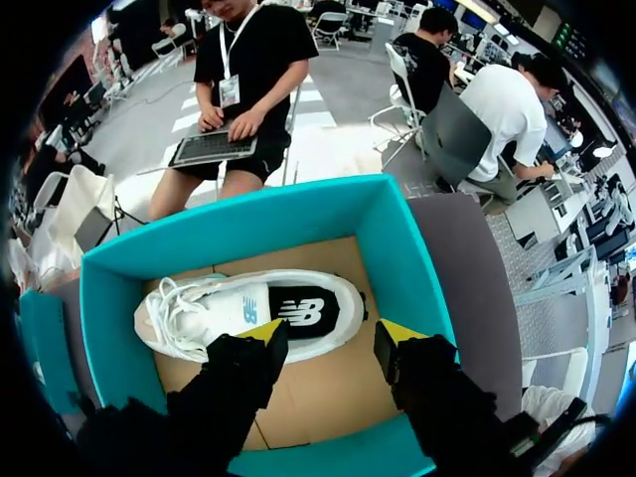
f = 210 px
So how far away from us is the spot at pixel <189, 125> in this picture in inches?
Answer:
54.6 inches.
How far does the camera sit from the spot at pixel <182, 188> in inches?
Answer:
22.2 inches.
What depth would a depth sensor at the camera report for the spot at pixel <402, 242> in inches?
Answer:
7.3 inches.
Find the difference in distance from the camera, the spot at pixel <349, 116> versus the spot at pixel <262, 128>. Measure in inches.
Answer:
37.1 inches.
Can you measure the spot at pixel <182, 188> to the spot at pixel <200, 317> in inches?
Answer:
24.2 inches.
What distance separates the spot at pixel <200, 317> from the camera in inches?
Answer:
6.5 inches.
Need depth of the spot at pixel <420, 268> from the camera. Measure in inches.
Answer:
6.5 inches.
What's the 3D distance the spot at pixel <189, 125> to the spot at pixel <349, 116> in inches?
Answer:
59.2 inches.
